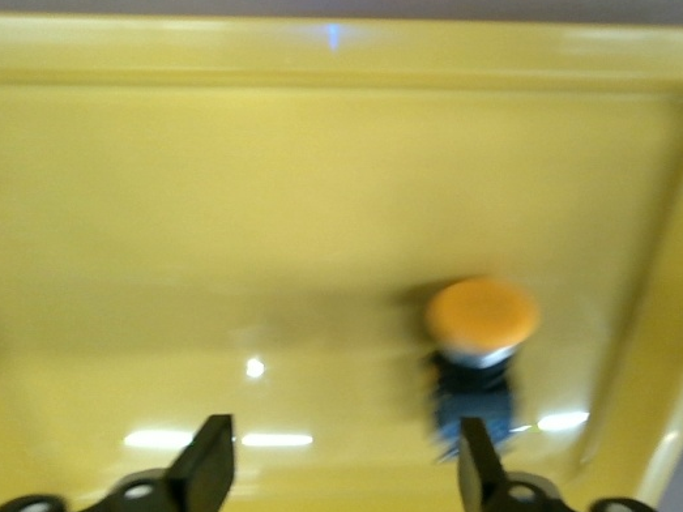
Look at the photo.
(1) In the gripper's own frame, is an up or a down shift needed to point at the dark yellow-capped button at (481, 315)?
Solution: Go up.
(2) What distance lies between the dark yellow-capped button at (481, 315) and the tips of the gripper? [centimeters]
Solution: The gap is 6.8 cm.
